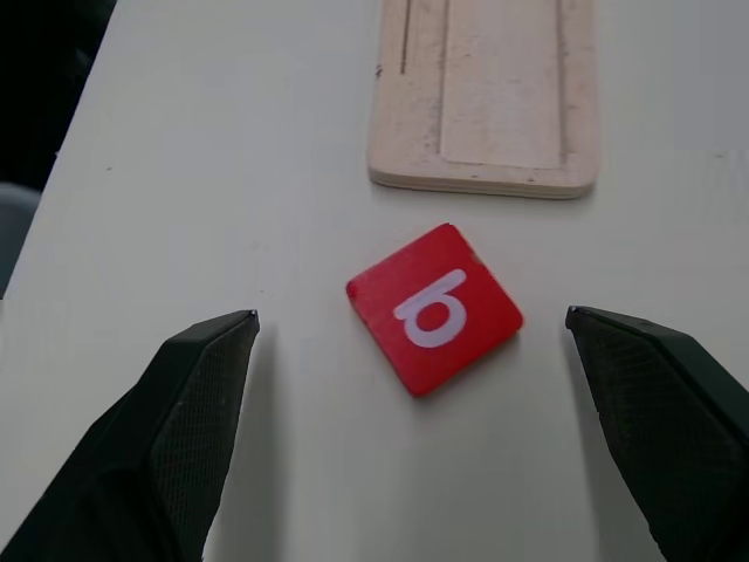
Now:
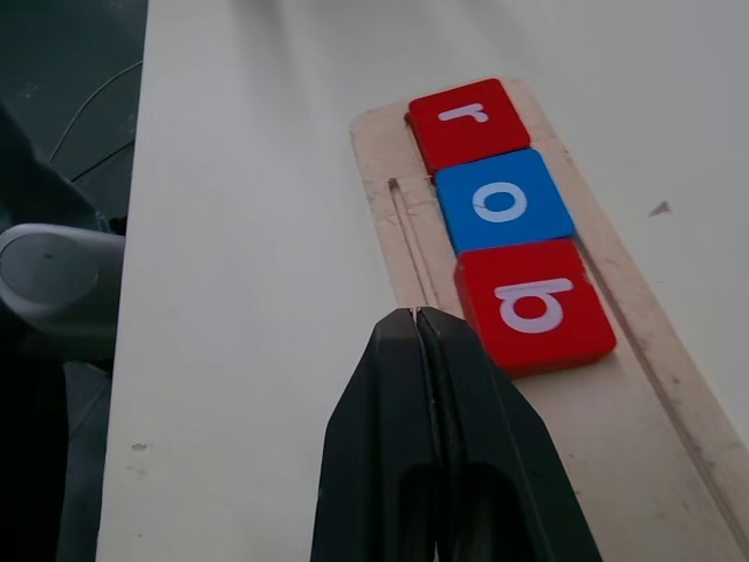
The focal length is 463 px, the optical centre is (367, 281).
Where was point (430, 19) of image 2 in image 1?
out of view
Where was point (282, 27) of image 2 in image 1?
out of view
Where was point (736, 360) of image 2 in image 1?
[640, 34]
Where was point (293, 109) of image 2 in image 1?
out of view
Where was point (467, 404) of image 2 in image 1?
on the gripper
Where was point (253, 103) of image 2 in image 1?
out of view
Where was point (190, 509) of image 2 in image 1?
[182, 26]
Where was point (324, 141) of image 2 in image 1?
out of view
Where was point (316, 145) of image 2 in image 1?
out of view
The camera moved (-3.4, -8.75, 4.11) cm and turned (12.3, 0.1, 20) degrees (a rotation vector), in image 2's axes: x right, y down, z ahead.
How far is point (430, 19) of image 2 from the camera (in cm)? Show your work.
Match in image 1: out of view, so can't triangulate
Depth by eye: about 20.1 cm
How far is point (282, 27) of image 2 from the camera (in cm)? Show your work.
Match in image 1: out of view, so can't triangulate
Depth by eye: about 22.0 cm
